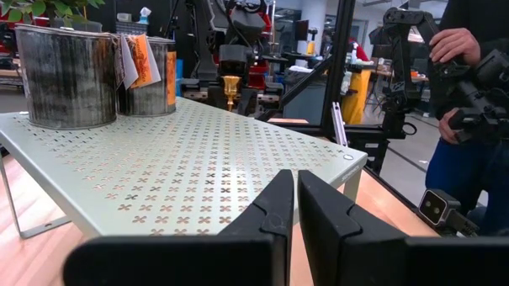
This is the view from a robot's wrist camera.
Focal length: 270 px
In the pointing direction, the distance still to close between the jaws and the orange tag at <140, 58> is 8 inches.
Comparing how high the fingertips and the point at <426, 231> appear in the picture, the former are higher.
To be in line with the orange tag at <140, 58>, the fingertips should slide 6 inches left.
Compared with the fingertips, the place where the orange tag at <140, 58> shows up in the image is higher.
